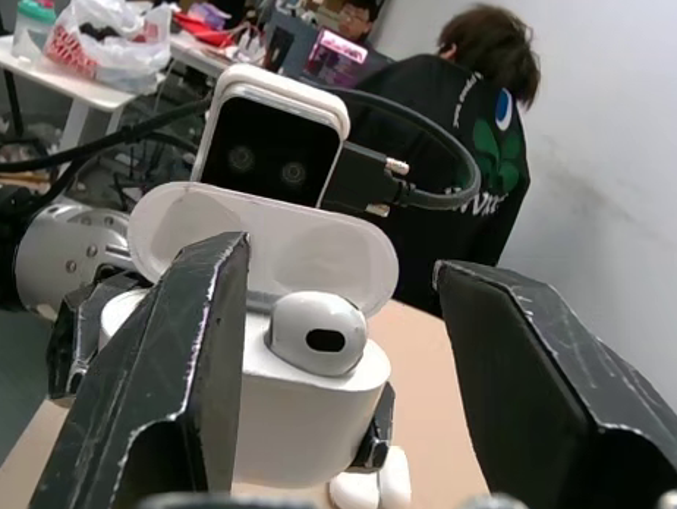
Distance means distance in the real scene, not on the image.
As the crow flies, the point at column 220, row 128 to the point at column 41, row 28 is 1.387 metres.
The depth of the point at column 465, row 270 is 0.091 metres.
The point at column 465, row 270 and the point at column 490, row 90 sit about 1.121 metres from each other.
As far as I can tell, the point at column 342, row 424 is 0.131 metres from the camera.
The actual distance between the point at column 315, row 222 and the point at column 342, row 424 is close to 0.061 metres.
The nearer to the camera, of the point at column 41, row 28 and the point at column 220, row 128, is the point at column 220, row 128.
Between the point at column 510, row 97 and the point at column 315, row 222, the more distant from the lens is the point at column 510, row 97.
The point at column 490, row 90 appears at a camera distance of 1.130 metres.
